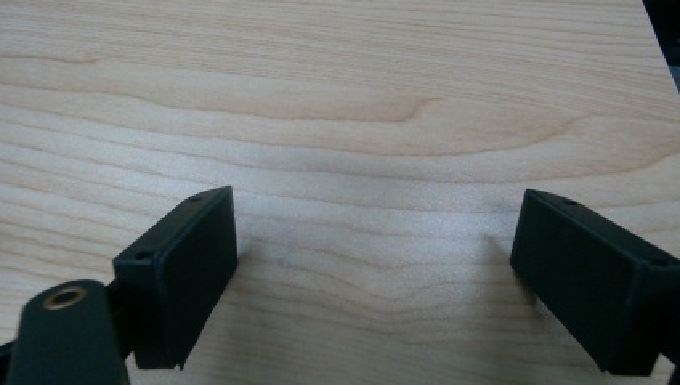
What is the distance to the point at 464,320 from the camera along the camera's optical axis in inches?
4.91

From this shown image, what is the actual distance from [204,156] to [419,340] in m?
0.12

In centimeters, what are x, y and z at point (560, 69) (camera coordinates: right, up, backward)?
(10.8, 6.0, -16.8)

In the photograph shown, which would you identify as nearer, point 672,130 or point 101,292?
point 101,292

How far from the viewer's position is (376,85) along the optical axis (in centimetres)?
16.7

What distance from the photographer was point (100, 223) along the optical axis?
14.2cm

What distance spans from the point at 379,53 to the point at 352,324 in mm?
128

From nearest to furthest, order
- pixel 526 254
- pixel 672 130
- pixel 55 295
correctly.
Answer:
pixel 55 295 → pixel 526 254 → pixel 672 130

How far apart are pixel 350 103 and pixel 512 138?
0.07 meters

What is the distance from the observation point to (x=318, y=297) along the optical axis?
12.9cm

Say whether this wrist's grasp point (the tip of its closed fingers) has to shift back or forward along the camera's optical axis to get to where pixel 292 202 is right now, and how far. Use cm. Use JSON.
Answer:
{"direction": "forward", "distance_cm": 3.2}

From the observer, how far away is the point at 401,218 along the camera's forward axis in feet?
0.46

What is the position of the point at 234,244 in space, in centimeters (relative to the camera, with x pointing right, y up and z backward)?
(-3.1, -1.6, -10.4)

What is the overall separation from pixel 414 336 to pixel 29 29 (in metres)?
0.25

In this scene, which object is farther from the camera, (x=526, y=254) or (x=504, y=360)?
(x=504, y=360)

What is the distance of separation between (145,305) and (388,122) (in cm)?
12.2

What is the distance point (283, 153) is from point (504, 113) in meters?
0.10

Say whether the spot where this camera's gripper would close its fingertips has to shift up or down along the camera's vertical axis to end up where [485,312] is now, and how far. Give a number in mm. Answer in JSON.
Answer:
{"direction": "down", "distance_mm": 37}

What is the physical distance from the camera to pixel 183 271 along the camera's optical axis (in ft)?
0.24

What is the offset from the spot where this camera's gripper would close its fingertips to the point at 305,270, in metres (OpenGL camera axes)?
(-0.022, -0.023, -0.021)

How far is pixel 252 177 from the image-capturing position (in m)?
0.15

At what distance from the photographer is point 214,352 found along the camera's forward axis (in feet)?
0.40

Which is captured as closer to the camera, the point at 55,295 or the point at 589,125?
the point at 55,295

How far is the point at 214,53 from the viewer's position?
178 millimetres

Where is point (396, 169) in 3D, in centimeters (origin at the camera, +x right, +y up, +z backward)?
(2.5, 1.0, -14.9)

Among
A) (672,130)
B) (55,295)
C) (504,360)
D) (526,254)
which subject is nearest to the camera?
(55,295)

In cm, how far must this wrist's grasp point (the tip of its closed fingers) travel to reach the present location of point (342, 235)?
2.9
